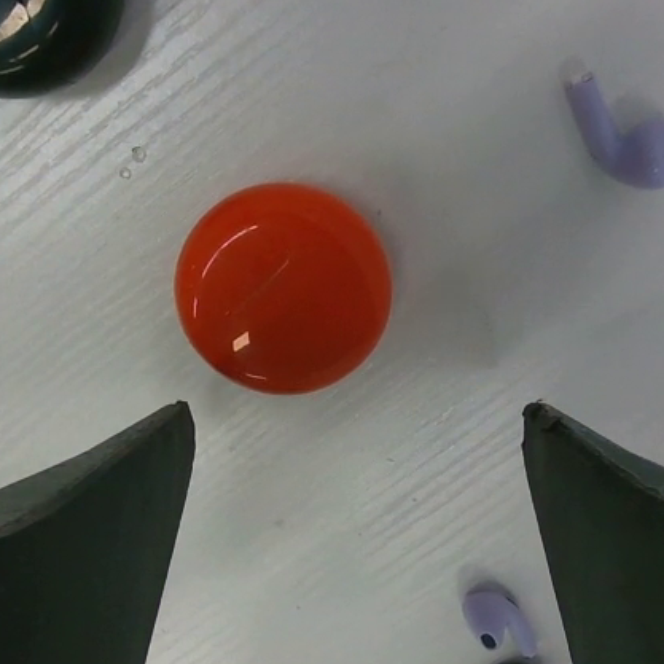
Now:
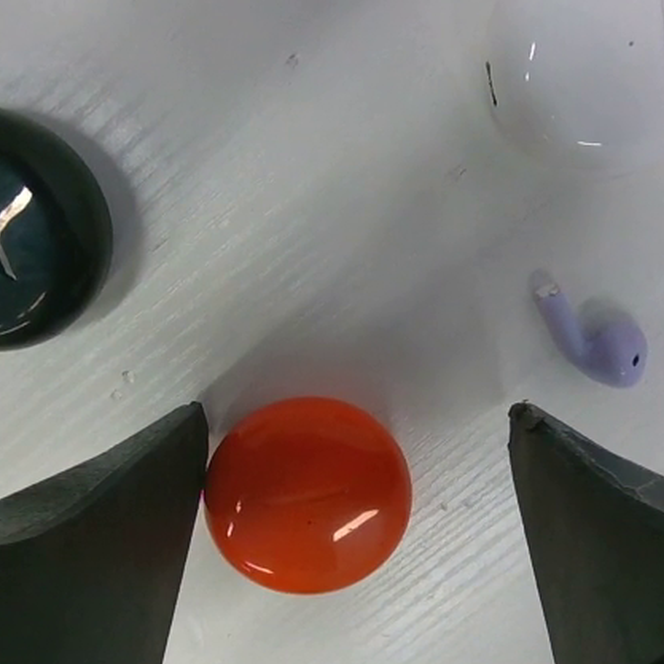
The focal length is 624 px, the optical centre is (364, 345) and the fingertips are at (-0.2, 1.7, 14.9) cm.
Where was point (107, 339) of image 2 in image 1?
[116, 110]
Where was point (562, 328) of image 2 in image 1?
[592, 120]
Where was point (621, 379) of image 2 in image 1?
[653, 178]
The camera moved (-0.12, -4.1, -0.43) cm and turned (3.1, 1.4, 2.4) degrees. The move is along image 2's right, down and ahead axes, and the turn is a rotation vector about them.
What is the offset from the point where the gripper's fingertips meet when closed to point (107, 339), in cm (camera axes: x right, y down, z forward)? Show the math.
In image 1: (116, 110)
Lens distortion: small
With the camera's turn undone = (116, 110) rotated by (-3.1, -1.4, -2.4) degrees = (94, 156)
Shift in y = 156 - 339 = -183 px
Pixels from centre = 156 - 345 = -189 px
Depth = (focal length * move down - pixels from centre * move ahead) / shift = (624 * (-4.1) - (-189) * (-0.43)) / (-183) = (-2558.4 - 81.27) / (-183) = -2639.67 / (-183) = 14.4 cm
Right of the camera = (x - centre x) * depth / focal length = (107 - 364) * 14.4 / 624 = -5.9 cm
Down from the camera = (y - centre y) * depth / focal length = (339 - 345) * 14.4 / 624 = -0.1 cm
From the fingertips = (right, down, depth) - fingertips = (-5.9, -0.1, 14.4) - (-0.2, 1.7, 14.9) = (-5.7, -1.8, -0.5) cm
Is that point where the fingertips would close? no
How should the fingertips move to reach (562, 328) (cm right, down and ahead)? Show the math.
In image 1: (592, 120)
Lens distortion: small
With the camera's turn undone = (592, 120) rotated by (-3.1, -1.4, -2.4) degrees = (562, 150)
Shift in y = 150 - 328 = -178 px
Pixels from centre = 150 - 345 = -195 px
Depth = (focal length * move down - pixels from centre * move ahead) / shift = (624 * (-4.1) - (-195) * (-0.43)) / (-178) = (-2558.4 - 83.85) / (-178) = -2642.25 / (-178) = 14.8 cm
Right of the camera = (x - centre x) * depth / focal length = (562 - 364) * 14.8 / 624 = 4.7 cm
Down from the camera = (y - centre y) * depth / focal length = (328 - 345) * 14.8 / 624 = -0.4 cm
From the fingertips = (right, down, depth) - fingertips = (4.7, -0.4, 14.8) - (-0.2, 1.7, 14.9) = (4.9, -2.1, -0.1) cm
Is that point where the fingertips would close? no
